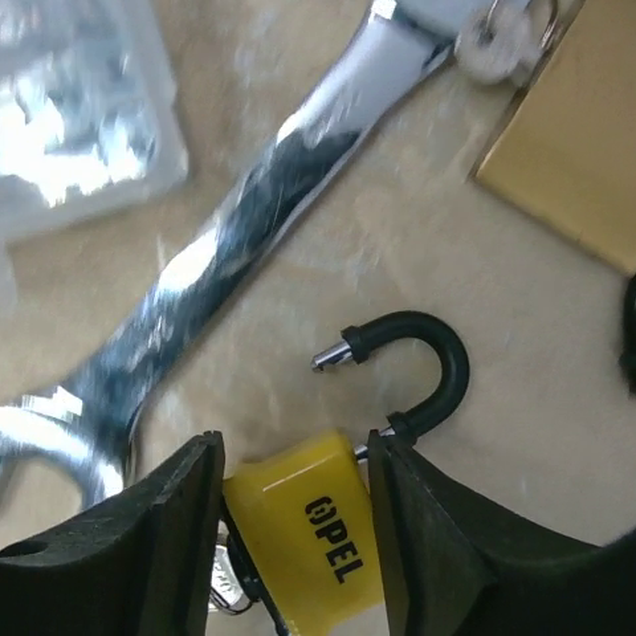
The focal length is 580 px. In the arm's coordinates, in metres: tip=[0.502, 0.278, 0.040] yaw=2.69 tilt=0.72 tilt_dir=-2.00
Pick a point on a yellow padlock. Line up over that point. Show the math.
Yellow padlock: at (309, 524)
Where the gripper would land: (295, 466)
Offset right in the picture ≈ 0.003 m
Offset up in the picture ≈ -0.012 m
Picture right, in the arm's axes = (cos(yaw), sin(yaw)) = (cos(2.69), sin(2.69)) = (-0.900, 0.436)
Picture up, in the arm's axes = (-sin(yaw), cos(yaw)) = (-0.436, -0.900)
Move = offset right * picture right + offset up * picture up = 0.003 * (-0.900, 0.436) + (-0.012) * (-0.436, -0.900) = (0.003, 0.012) m
New position = tip + move = (0.502, 0.278) + (0.003, 0.012) = (0.505, 0.290) m
Distance to move = sqrt(0.003^2 + 0.012^2) = 0.012 m
Lined up already (within 0.02 m)? 0.012 < 0.02, so yes
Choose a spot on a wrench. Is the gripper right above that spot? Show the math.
Wrench: at (223, 278)
Where the gripper would land: (295, 466)
Offset right in the picture ≈ -0.020 m
Offset up in the picture ≈ 0.048 m
Picture right, in the arm's axes = (cos(yaw), sin(yaw)) = (cos(2.69), sin(2.69)) = (-0.900, 0.436)
Picture up, in the arm's axes = (-sin(yaw), cos(yaw)) = (-0.436, -0.900)
Move = offset right * picture right + offset up * picture up = -0.020 * (-0.900, 0.436) + 0.048 * (-0.436, -0.900) = (-0.003, -0.052) m
New position = tip + move = (0.502, 0.278) + (-0.003, -0.052) = (0.499, 0.226) m
Distance to move = sqrt((-0.003)^2 + (-0.052)^2) = 0.052 m
Lined up (within 0.02 m)? 0.052 >= 0.02, so no
